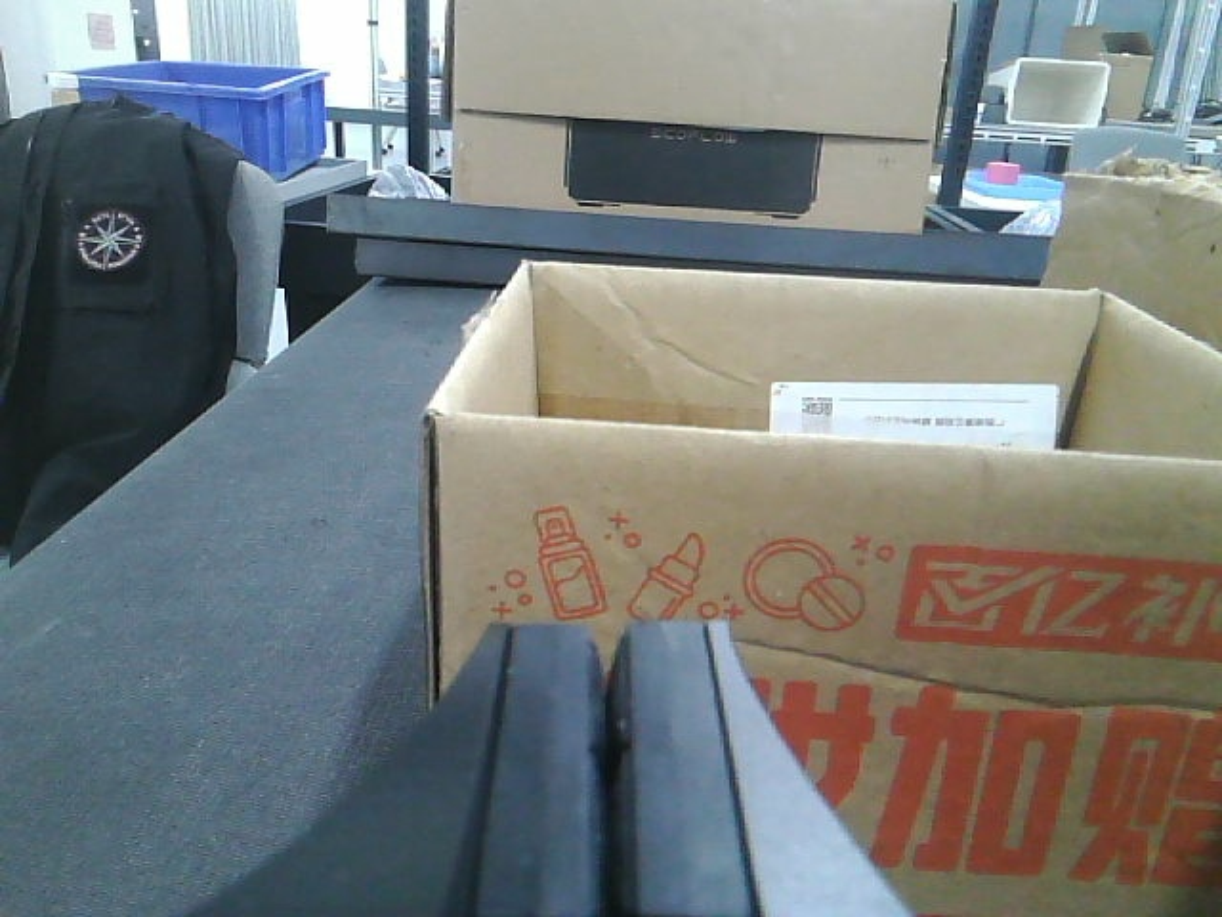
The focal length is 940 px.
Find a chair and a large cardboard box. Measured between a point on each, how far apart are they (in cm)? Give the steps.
Chair: at (115, 300), depth: about 98.2 cm
Large cardboard box: at (697, 106), depth: about 89.6 cm
Offset across the image: about 61.6 cm
Depth offset = 98.2 - 89.6 = 8.6 cm
Total distance = sqrt(offset across the image^2 + depth offset^2) = sqrt(61.6^2 + 8.6^2) = 62.2 cm
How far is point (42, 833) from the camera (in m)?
0.291
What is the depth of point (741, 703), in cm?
8.7
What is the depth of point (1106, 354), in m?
0.330
